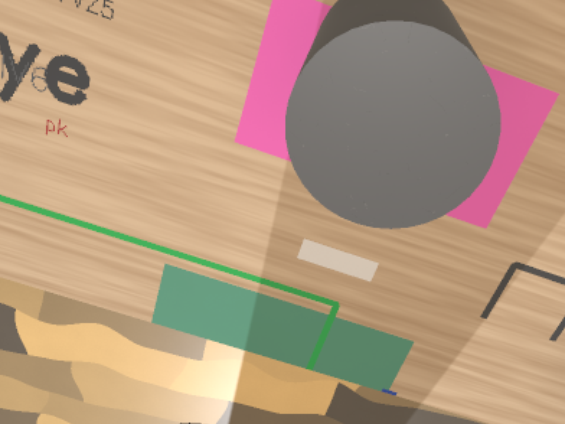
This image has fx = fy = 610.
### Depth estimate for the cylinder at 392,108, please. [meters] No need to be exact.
0.16 meters, roughly.

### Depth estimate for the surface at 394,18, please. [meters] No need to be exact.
0.15 meters, roughly.

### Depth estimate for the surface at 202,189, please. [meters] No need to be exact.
0.27 meters, roughly.

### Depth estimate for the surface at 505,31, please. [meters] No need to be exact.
0.23 meters, roughly.

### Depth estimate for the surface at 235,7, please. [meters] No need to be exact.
0.24 meters, roughly.

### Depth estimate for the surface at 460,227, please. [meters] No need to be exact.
0.26 meters, roughly.

